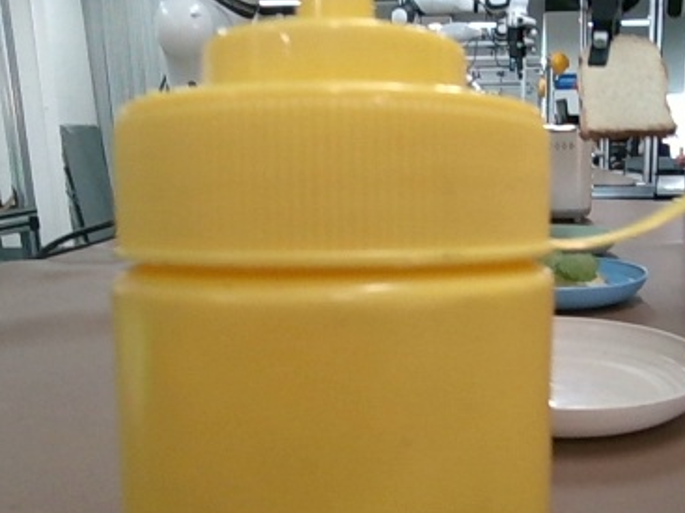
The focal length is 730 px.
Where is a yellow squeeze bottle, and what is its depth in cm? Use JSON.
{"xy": [335, 295], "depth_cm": 8.3}
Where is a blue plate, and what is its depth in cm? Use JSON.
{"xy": [575, 295], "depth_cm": 67.1}
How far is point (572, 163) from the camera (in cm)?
137.7
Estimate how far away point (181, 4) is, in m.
1.14
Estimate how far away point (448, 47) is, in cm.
9.6
